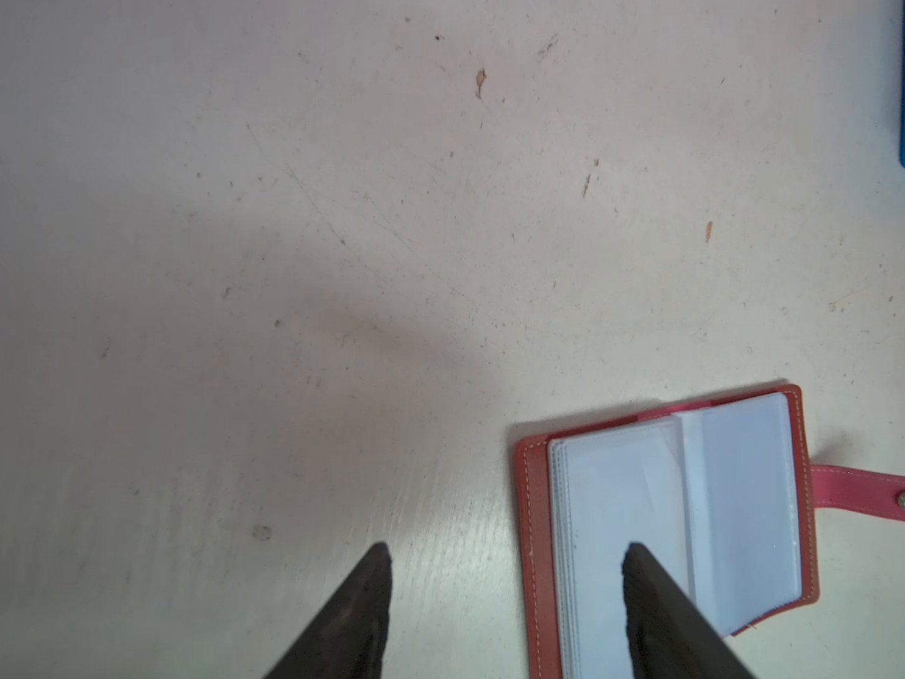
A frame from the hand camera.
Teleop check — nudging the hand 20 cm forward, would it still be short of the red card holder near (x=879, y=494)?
no
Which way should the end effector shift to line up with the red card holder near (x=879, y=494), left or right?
right
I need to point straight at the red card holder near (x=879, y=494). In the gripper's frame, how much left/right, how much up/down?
right 18.1 cm, down 6.3 cm
